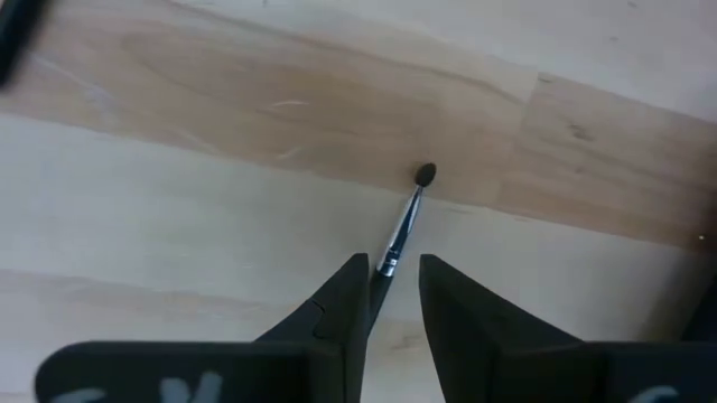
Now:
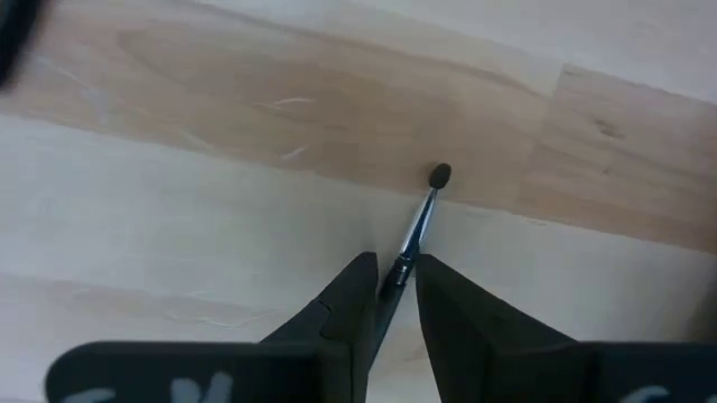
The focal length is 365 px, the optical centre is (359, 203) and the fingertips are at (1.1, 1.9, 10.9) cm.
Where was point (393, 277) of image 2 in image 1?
[382, 270]
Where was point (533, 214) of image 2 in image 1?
[512, 210]
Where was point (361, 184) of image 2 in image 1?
[353, 183]
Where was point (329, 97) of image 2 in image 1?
[324, 102]
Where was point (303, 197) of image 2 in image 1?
[298, 195]
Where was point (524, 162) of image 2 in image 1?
[503, 162]
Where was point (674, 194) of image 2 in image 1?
[641, 192]
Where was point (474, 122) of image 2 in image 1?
[457, 125]
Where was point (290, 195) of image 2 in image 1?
[287, 193]
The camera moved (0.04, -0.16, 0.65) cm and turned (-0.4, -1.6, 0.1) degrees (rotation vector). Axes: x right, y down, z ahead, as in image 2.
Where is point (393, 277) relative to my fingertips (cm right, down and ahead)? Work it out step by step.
In image 1: (382, 270)
Lens distortion: small
Corrected for the turn = (382, 270) rotated by (0.4, 1.6, -0.1) degrees = (392, 267)
Parallax in y = 267 - 277 = -10 px
Pixels from centre = 267 - 203 = 64 px
Depth = (focal length · move down - pixels from centre · move ahead) / parallax = (365 · (-0.16) - 64 · 0.65) / (-10) = (-58.4 - 41.6) / (-10) = -100 / (-10) = 10.0 cm
Right of the camera = (x - centre x) · depth / focal length = (393 - 359) · 10.0 / 365 = 0.9 cm
Down from the camera = (y - centre y) · depth / focal length = (277 - 203) · 10.0 / 365 = 2.0 cm
From the fingertips = (right, down, depth) - fingertips = (0.9, 2.0, 10.0) - (1.1, 1.9, 10.9) = (-0.2, 0.1, -0.9) cm
Between the fingers? yes
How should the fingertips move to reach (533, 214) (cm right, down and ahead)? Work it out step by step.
In image 1: (512, 210)
Lens distortion: small
Corrected for the turn = (512, 210) rotated by (0.4, 1.6, -0.1) degrees = (524, 207)
Parallax in x = 524 - 533 = -9 px, too small to triangulate
Estimated depth ≈ 10.5 cm
Right of the camera = (x - centre x) · depth / focal length = (533 - 359) · 10.5 / 365 = 5.0 cm
Down from the camera = (y - centre y) · depth / focal length = (214 - 203) · 10.5 / 365 = 0.3 cm
From the fingertips = (right, down, depth) - fingertips = (5.0, 0.3, 10.5) - (1.1, 1.9, 10.9) = (3.9, -1.6, -0.4) cm
Between the fingers? maybe
